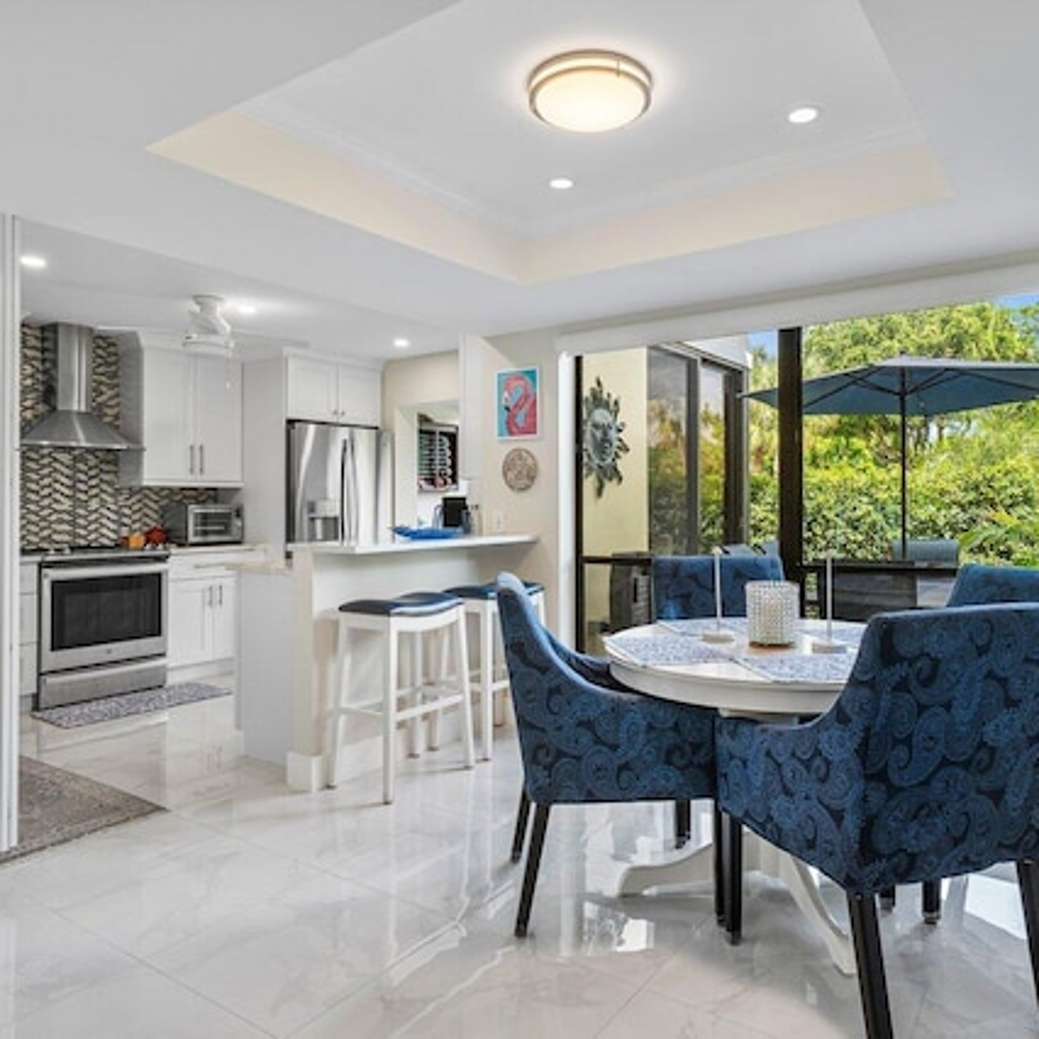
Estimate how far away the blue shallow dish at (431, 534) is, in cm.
395.2
